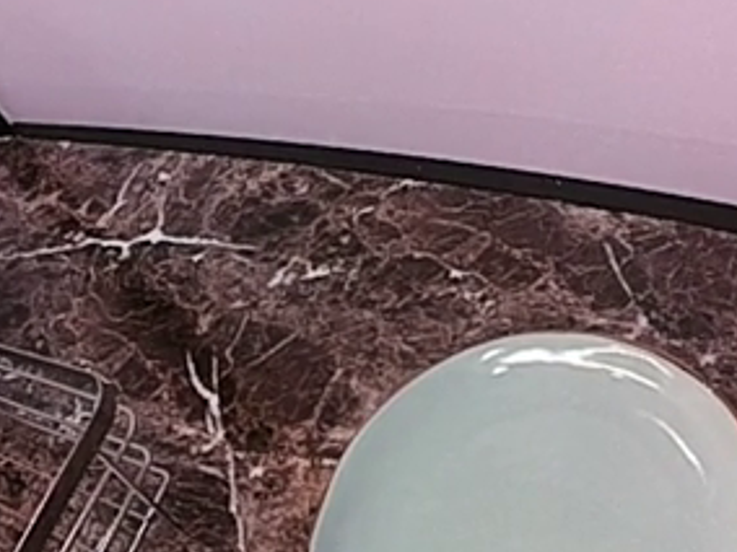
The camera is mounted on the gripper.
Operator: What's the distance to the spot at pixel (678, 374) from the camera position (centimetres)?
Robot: Around 34.9 cm.
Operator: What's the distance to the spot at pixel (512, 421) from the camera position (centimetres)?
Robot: Around 37.7 cm.
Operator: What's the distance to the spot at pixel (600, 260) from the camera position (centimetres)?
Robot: Around 49.5 cm.
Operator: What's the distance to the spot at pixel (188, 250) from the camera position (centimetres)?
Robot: Around 63.6 cm.
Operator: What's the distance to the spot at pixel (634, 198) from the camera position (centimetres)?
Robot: Around 51.6 cm.
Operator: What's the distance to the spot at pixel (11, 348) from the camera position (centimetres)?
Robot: Around 63.2 cm.
